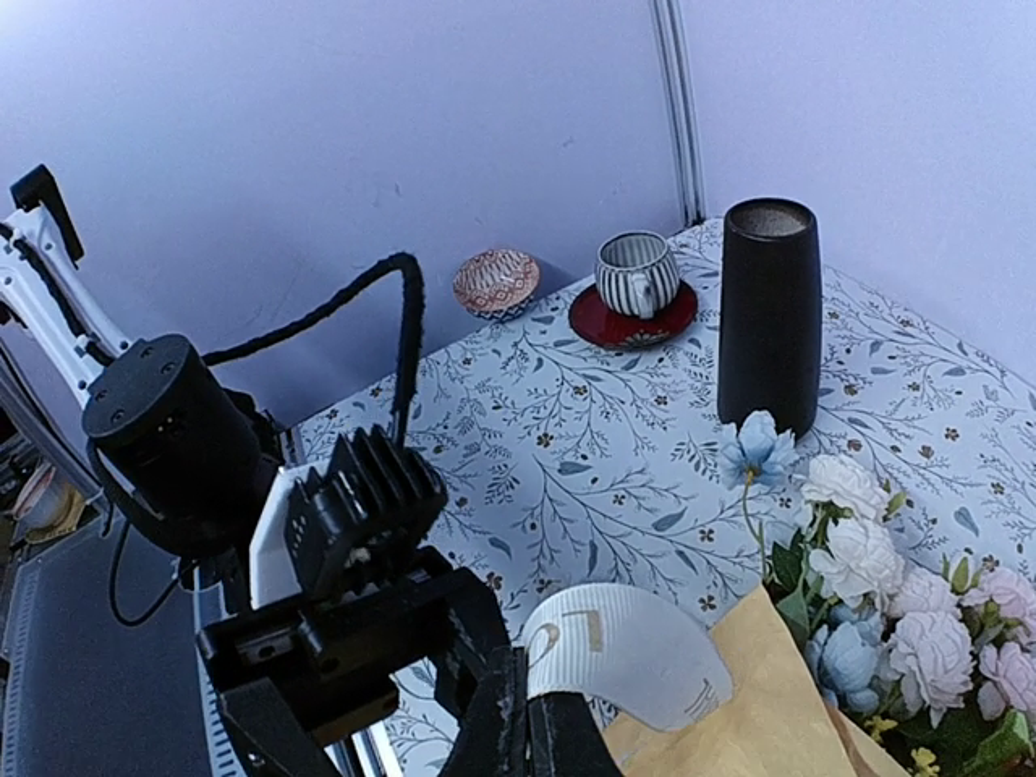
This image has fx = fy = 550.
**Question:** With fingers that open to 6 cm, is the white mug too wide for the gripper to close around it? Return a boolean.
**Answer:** true

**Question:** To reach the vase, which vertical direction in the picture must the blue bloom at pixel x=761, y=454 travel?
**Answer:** up

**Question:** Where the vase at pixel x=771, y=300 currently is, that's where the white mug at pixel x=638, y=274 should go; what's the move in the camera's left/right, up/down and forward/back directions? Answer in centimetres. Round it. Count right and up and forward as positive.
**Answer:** +5, -6, -22

